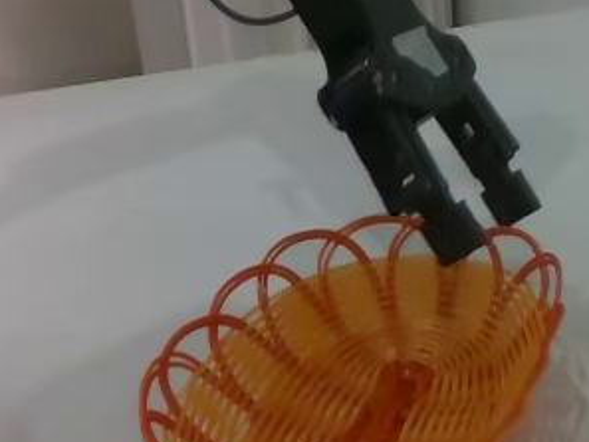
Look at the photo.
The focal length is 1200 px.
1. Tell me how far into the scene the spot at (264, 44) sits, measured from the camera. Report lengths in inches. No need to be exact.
77 inches.
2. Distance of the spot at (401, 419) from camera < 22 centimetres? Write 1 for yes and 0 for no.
0
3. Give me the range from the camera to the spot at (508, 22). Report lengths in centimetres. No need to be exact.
82 centimetres.
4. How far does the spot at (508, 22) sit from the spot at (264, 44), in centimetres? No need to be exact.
116 centimetres.
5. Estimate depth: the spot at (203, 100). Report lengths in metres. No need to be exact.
0.74 metres.
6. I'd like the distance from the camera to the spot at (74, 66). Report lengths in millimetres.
2249 millimetres.
